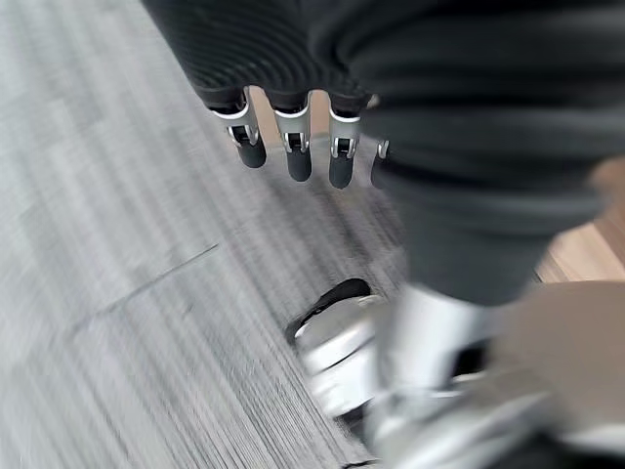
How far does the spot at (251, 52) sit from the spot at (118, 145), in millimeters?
720 millimeters
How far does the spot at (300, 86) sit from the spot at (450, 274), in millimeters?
66 millimeters
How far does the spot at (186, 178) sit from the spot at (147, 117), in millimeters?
162 millimeters
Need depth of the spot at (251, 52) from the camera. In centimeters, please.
7.6 centimeters
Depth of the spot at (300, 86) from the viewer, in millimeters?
88 millimeters
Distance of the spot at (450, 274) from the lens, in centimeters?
7.6 centimeters
